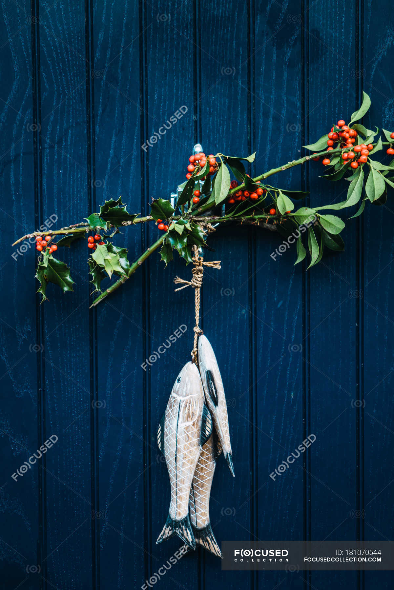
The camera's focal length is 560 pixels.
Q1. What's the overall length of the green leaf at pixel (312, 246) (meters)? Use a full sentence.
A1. The estimated length of the green leaf at pixel (312, 246) is 0.057 m.

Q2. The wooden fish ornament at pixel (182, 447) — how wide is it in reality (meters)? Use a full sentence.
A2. Side to side, the width of the wooden fish ornament at pixel (182, 447) is about 0.061 m.

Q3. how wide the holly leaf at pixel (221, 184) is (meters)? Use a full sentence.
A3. The holly leaf at pixel (221, 184) measures 0.021 m across.

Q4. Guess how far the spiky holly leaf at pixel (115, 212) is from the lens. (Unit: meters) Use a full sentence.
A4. The spiky holly leaf at pixel (115, 212) has a depth from the camera of 0.784 m.

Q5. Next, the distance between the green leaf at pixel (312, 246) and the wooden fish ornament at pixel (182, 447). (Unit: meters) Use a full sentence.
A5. Between the green leaf at pixel (312, 246) and the wooden fish ornament at pixel (182, 447), the distance is 0.347 m.

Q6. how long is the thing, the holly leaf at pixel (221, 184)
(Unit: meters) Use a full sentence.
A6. Physically, the holly leaf at pixel (221, 184) is about 0.056 m in length.

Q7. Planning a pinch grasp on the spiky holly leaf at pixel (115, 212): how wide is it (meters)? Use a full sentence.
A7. To grasp the spiky holly leaf at pixel (115, 212), the gripper must open about 0.042 m.

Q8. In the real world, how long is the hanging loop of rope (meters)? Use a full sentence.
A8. The real-world length of the hanging loop of rope comes to approximately 0.167 m.

